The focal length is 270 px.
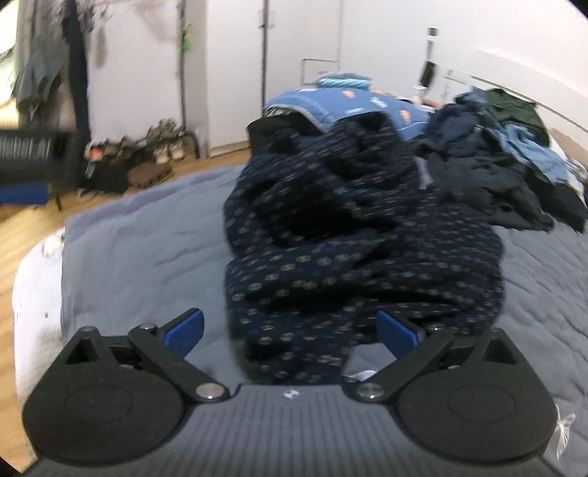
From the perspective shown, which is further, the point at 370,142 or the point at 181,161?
the point at 181,161

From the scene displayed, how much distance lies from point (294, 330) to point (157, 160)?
6.030 feet

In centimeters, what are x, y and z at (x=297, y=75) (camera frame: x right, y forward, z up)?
(5.2, 174.5, 126.6)

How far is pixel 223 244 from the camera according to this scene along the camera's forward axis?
0.297 m

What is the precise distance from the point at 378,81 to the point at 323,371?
2.184m

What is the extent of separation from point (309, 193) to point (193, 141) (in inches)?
69.09

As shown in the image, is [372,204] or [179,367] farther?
[372,204]

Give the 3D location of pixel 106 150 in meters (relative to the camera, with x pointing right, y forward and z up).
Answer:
(-1.160, 1.371, 0.605)

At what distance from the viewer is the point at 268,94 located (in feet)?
5.541

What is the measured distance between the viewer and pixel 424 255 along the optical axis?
20.5cm

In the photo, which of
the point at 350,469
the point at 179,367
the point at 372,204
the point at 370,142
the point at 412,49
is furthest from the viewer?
the point at 412,49

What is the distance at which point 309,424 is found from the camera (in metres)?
0.045

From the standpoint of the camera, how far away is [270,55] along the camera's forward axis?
150.9 centimetres

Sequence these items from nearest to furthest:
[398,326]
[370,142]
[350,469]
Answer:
1. [350,469]
2. [398,326]
3. [370,142]

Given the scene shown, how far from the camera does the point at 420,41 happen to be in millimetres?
1324

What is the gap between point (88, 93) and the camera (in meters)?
1.231

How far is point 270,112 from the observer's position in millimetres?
861

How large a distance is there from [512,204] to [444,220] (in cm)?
30.6

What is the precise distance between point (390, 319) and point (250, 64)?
6.041ft

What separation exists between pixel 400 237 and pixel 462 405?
0.184m

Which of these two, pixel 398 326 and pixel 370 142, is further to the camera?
pixel 370 142

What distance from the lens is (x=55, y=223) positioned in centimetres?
115.9

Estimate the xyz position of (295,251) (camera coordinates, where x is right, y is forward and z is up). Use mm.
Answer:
(4, 187, -3)
